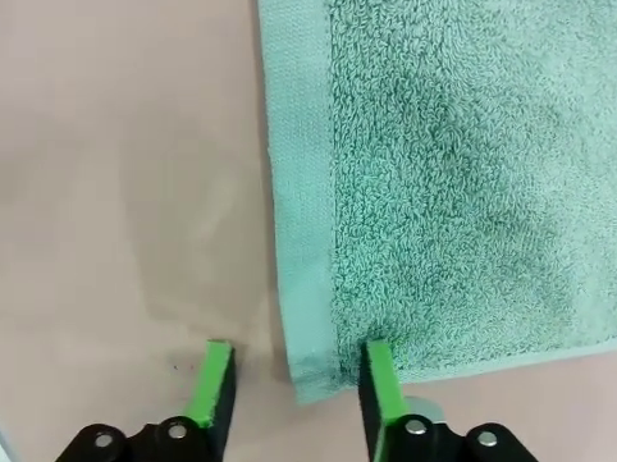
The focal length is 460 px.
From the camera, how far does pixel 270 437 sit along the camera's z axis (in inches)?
6.52

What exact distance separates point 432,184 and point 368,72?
1.53 inches

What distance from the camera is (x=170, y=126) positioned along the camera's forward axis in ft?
0.395

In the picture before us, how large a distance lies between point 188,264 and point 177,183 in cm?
2.5

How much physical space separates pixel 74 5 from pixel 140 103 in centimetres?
3.4

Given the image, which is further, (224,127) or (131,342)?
(131,342)

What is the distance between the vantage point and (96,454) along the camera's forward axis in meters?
0.087

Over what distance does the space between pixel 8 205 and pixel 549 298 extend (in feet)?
0.622

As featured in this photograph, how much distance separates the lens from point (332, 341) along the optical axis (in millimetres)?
152

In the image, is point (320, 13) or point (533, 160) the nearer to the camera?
point (320, 13)

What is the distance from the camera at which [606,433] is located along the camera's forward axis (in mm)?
204

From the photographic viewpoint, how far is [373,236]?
5.50 inches

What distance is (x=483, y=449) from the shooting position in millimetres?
94

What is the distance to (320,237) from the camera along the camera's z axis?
0.138 meters

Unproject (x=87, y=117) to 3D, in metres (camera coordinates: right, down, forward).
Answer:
(-0.060, -0.032, 0.116)

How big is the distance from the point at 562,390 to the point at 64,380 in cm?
20.8

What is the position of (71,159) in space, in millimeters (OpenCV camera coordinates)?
(-67, -21, 119)

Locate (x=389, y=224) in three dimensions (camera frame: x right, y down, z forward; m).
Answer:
(0.025, -0.002, 0.139)

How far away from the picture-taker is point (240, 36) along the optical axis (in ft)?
0.375

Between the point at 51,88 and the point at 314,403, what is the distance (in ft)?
0.447

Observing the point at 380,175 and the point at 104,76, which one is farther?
the point at 380,175
